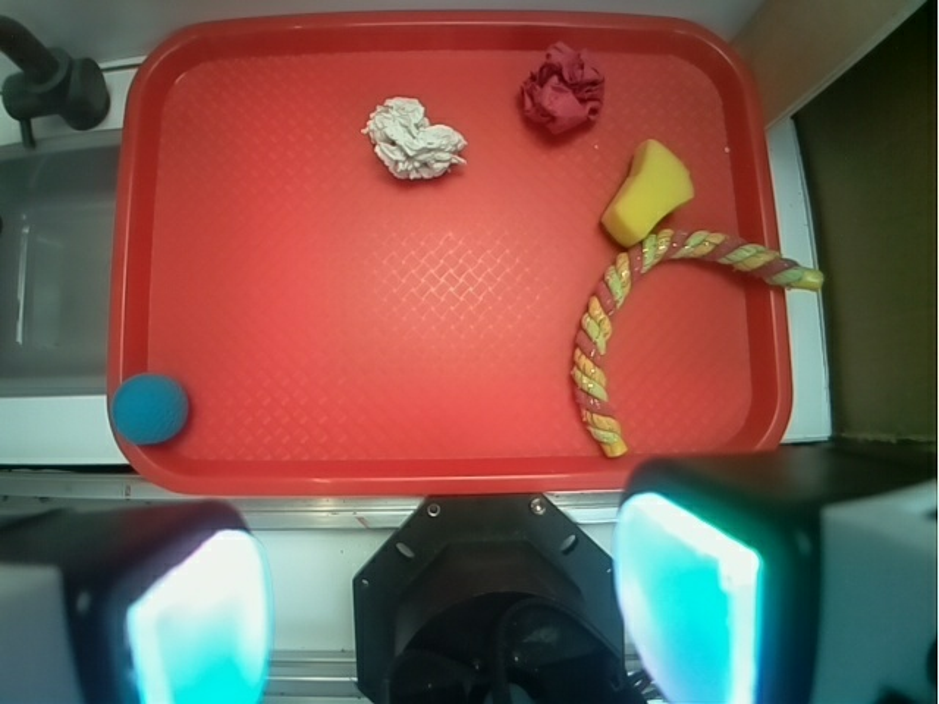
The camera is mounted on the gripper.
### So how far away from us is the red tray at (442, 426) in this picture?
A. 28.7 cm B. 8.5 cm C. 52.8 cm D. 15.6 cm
A.

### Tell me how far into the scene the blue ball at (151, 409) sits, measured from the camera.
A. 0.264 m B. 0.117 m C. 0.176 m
A.

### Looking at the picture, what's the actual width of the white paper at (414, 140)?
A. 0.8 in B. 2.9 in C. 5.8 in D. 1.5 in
D.

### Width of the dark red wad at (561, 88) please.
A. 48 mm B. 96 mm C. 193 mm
A.

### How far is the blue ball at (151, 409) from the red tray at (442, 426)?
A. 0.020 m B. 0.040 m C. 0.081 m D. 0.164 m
D.

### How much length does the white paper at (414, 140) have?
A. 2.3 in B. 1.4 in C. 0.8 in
A.

